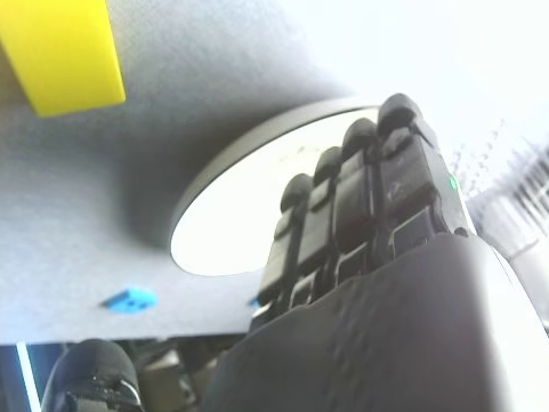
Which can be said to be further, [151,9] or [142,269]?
[142,269]

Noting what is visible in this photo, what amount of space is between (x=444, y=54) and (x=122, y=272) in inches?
10.53

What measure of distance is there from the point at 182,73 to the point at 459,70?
19.0 centimetres

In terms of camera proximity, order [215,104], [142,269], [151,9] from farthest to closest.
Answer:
1. [142,269]
2. [215,104]
3. [151,9]

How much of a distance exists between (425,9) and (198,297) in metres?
0.342

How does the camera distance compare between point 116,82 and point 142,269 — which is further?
point 142,269

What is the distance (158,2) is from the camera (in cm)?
13.4

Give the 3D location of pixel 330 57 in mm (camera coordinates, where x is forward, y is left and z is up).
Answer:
(191, -28, 72)

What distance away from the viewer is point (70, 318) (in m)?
0.319

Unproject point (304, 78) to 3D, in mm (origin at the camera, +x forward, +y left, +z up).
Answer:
(195, -15, 63)

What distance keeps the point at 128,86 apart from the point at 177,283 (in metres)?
0.240

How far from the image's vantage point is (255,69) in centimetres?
17.7

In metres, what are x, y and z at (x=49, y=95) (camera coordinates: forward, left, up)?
(0.128, 0.072, 0.035)

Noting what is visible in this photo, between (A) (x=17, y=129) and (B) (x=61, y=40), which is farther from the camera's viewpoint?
(A) (x=17, y=129)

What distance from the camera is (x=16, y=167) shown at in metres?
0.165

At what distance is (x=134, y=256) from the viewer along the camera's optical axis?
0.275 metres

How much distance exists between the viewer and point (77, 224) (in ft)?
0.707

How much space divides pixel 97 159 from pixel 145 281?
0.166 meters

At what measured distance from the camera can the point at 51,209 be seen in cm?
19.7

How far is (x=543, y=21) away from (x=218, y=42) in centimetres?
23.1

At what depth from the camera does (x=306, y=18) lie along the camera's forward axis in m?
0.166

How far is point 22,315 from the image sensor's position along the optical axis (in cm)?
27.7

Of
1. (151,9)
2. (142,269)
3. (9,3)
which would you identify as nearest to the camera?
(9,3)
